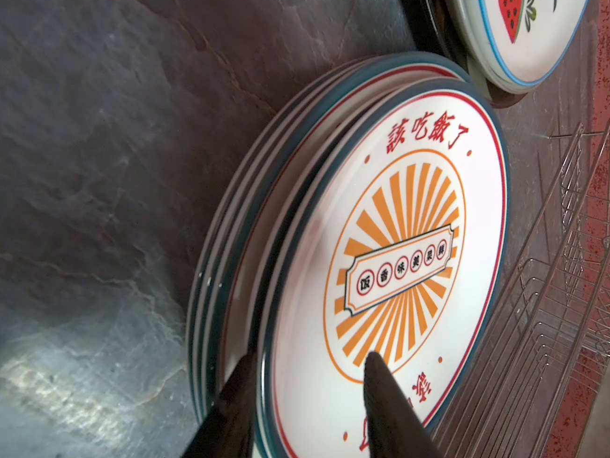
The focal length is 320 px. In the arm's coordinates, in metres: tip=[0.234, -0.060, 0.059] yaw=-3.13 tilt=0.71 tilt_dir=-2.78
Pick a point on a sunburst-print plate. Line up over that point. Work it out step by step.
Sunburst-print plate: pixel (395, 253)
Where the gripper would land: (285, 352)
Gap right in the image ≈ 0.071 m
Gap up in the image ≈ 0.009 m
Image right, in the arm's axes = (cos(yaw), sin(yaw)) = (cos(-3.13), sin(-3.13)) = (-1.000, -0.012)
Image up, in the arm's axes = (-sin(yaw), cos(yaw)) = (0.012, -1.000)
Move = gap right · image right + gap up · image up = 0.071 · (-1.000, -0.012) + 0.009 · (0.012, -1.000) = (-0.071, -0.010) m
Goal = tip + move = (0.234, -0.060) + (-0.071, -0.010) = (0.163, -0.070) m
Length of the move = √((-0.071)² + (-0.010)²) = 0.072 m
Lined up already (within 0.02 m)? 0.072 ≥ 0.02, so no
